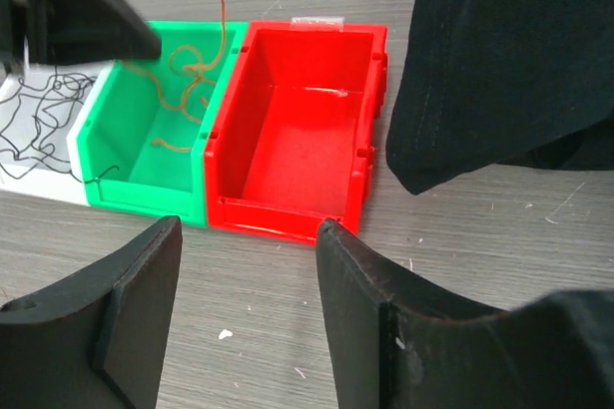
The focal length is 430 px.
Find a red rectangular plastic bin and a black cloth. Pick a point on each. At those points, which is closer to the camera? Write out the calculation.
Red rectangular plastic bin: pixel (290, 150), depth ≈ 40.6 cm
Black cloth: pixel (543, 80), depth ≈ 13.6 cm
Depths: 13.6 < 40.6
Closer: black cloth
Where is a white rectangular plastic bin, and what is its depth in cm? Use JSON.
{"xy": [31, 157], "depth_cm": 43.8}
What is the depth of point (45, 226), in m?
0.433
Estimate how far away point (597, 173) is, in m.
0.333
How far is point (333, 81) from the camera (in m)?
0.415
